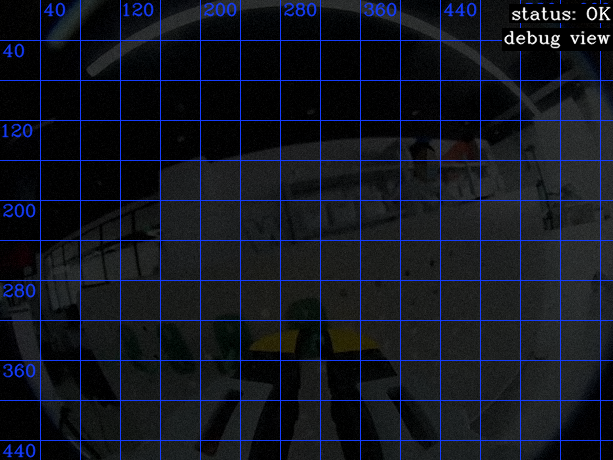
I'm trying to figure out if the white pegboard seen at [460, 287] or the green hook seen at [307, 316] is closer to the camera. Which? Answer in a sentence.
Pretty sure it's the green hook.
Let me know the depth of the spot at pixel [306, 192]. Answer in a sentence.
It's about 2.60 meters away.
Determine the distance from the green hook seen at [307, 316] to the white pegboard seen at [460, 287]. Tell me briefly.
Roughly 0.14 meters in a straight line.
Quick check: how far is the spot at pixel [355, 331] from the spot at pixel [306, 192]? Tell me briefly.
Around 2.54 meters, point to point.
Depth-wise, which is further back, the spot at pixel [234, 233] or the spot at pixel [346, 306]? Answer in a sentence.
It would be the spot at pixel [234, 233].
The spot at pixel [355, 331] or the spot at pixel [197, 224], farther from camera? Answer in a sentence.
The farther one is the spot at pixel [197, 224].
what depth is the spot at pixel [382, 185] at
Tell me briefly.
2.81 meters or so.
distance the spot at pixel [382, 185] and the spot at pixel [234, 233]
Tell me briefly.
~2.19 meters
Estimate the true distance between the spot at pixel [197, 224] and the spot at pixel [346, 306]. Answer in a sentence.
It comes to 2.44 meters.
